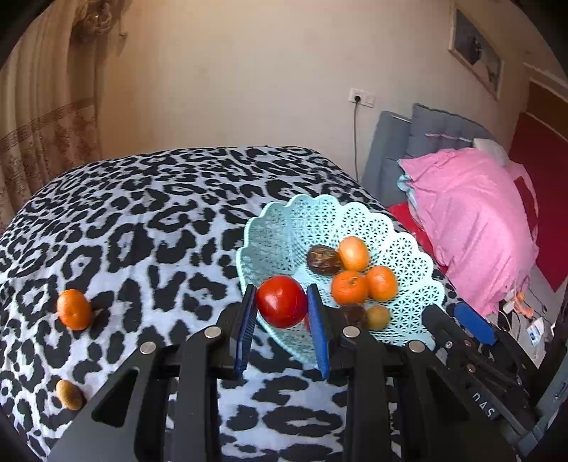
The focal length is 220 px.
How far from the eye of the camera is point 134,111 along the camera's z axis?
2.728ft

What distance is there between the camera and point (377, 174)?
1.273 metres

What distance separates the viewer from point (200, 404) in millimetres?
42

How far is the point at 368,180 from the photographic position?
1.357 m

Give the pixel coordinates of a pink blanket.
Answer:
(471,220)

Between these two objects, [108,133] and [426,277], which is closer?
[426,277]

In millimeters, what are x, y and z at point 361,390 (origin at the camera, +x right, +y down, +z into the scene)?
(23, 45, 48)

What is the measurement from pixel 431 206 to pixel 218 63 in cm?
132.0

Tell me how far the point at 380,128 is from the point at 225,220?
1.327 meters

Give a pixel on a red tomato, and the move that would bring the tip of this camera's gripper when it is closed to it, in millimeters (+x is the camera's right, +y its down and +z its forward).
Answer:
(281, 301), offset (0, 0, -21)

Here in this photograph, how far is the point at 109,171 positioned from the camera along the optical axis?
33.1 centimetres

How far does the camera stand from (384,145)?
1.185m

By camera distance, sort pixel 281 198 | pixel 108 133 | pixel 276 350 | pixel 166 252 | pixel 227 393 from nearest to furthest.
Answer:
pixel 227 393 < pixel 276 350 < pixel 166 252 < pixel 281 198 < pixel 108 133

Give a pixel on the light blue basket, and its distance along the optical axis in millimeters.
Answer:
(408, 249), 242 millimeters

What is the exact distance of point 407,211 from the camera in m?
1.121

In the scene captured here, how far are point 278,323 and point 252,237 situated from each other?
10.7 cm

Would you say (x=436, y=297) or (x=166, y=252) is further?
(x=166, y=252)

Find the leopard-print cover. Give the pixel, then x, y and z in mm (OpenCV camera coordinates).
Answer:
(141,230), at (-178, -5, 238)

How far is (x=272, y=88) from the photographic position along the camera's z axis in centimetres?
96.1

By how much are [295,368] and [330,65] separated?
51.95 inches

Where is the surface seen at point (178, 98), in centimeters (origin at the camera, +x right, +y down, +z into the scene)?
(-53.0, -69.9, 87.4)
